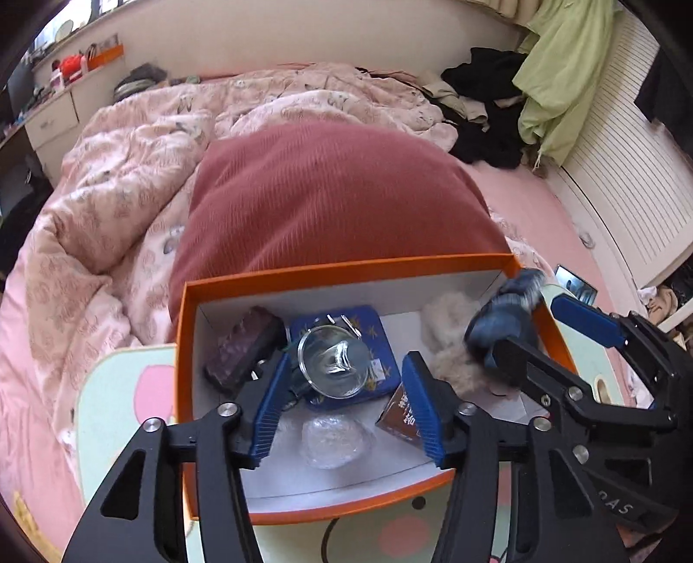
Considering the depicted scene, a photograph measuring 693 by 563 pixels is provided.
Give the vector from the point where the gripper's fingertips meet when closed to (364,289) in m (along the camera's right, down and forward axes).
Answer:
(0.013, -0.035, 0.043)

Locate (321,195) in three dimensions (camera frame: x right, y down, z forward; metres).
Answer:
(-0.017, -0.066, 0.177)

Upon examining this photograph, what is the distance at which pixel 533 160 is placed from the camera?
0.753 m

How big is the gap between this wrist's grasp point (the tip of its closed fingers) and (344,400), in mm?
42

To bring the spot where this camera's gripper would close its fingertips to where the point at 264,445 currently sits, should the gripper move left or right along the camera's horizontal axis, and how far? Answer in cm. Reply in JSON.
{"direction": "left", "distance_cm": 2.6}

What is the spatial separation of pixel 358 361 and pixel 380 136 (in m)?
0.202

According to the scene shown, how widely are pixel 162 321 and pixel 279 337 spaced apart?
0.227m

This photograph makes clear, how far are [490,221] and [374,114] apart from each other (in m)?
0.395

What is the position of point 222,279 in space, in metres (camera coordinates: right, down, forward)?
(-0.068, -0.006, 0.137)

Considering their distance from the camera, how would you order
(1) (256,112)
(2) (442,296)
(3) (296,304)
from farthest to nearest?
(1) (256,112)
(2) (442,296)
(3) (296,304)

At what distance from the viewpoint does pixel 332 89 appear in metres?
0.665

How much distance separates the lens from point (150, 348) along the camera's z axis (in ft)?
0.560

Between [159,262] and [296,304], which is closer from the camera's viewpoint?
[296,304]

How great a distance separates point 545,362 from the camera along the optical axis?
87 millimetres

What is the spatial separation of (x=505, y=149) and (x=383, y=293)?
3.135ft

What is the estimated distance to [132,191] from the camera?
275 mm

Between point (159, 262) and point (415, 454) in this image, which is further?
point (159, 262)

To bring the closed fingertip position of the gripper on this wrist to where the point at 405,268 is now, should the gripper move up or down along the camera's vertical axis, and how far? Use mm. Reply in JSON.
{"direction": "up", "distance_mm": 49}

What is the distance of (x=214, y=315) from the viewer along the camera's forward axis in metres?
0.152

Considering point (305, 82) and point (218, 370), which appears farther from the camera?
point (305, 82)

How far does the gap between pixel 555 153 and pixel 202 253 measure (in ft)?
3.637

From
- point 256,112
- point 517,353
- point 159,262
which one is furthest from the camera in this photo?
point 256,112

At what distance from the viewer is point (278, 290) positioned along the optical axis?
0.155 metres

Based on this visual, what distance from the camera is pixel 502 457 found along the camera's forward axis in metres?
0.061

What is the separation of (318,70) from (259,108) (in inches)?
22.00

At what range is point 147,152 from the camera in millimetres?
333

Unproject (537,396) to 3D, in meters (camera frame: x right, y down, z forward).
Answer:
(0.080, 0.044, 0.083)
